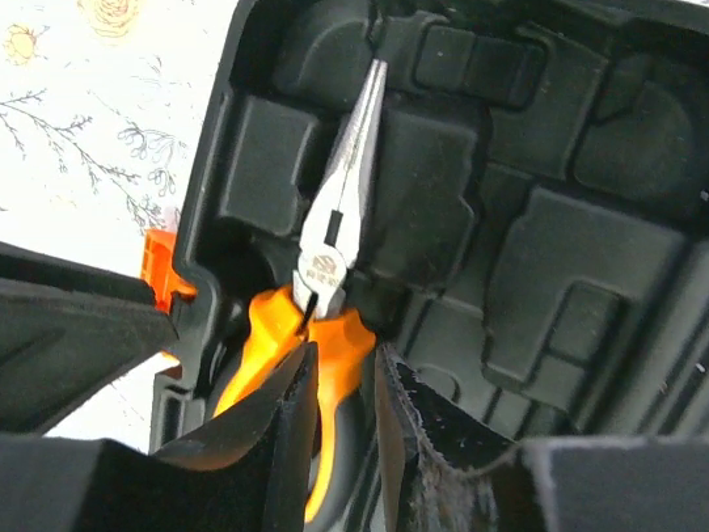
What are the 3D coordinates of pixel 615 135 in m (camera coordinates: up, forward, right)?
(0.036, 0.142, 0.071)

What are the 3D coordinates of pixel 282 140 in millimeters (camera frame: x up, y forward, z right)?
(38, 156, -22)

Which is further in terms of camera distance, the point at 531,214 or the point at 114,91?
the point at 114,91

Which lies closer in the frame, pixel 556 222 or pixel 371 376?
pixel 556 222

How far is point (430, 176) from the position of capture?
143 millimetres

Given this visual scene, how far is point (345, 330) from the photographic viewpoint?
0.163 m

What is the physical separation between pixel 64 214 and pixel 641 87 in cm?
22.8

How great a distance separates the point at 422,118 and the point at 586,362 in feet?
0.266

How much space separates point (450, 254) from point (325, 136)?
51mm

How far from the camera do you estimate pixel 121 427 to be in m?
0.246

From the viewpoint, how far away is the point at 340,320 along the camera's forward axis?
0.531 feet

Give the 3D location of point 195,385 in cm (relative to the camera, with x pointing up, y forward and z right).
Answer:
(-4.3, 18.1, -5.7)

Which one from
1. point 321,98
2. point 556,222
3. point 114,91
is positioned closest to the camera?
point 556,222

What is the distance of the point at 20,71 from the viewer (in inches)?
8.76

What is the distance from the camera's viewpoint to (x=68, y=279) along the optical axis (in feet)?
0.541

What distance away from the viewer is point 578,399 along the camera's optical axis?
144mm

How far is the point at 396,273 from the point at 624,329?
0.206ft

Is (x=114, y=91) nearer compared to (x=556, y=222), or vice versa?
(x=556, y=222)

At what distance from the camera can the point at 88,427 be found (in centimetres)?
25.4

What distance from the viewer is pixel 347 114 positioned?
0.528 feet

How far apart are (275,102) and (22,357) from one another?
0.335 feet

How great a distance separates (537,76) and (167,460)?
0.134 meters

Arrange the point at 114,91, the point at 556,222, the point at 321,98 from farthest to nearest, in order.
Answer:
the point at 114,91 > the point at 321,98 > the point at 556,222
